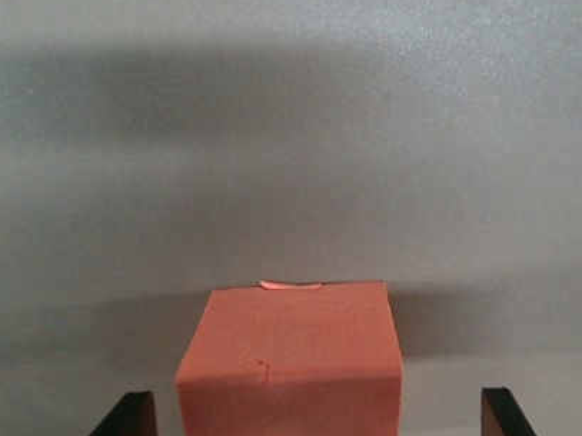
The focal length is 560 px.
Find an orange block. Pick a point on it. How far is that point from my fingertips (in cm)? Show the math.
Where the fingertips would meet: at (320, 402), depth ≈ 16.4 cm
Orange block: at (288, 378), depth ≈ 14.0 cm
Ahead = object depth - fingertip depth = 14.0 - 16.4 = -2.4 cm
Right of the fingertips ≈ -0.7 cm
Down from the fingertips ≈ -1.5 cm
Total distance = √(ahead² + right² + down²) = √((-2.4)² + (-0.7)² + (-1.5)²) = 2.9 cm
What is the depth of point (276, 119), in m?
0.18
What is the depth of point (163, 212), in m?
0.19
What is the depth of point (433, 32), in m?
0.18
